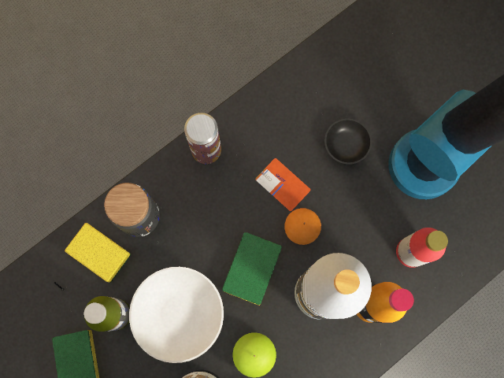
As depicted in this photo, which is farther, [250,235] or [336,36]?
[336,36]

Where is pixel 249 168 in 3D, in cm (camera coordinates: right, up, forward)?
(-0.5, 3.6, 113.2)

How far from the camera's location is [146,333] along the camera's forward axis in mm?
1051

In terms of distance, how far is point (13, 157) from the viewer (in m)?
1.901

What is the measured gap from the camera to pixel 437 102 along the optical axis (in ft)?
3.802

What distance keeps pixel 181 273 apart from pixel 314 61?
0.456m

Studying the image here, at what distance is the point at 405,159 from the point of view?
3.611 feet

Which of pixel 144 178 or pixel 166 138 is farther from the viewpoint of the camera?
pixel 166 138

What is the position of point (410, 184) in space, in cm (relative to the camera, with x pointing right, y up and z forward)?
(27.2, 0.7, 109.2)

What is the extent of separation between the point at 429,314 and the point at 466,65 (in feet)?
1.508

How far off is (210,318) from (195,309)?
3.2 cm

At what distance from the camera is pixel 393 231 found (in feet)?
3.642

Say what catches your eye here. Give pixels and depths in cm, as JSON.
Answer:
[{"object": "bottle", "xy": [333, 287], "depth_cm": 80.5}]

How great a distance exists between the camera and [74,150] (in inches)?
75.03

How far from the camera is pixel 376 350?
1069 mm

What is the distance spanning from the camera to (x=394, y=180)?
111.5cm

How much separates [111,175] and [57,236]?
0.798m

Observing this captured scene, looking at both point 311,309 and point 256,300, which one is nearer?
point 311,309
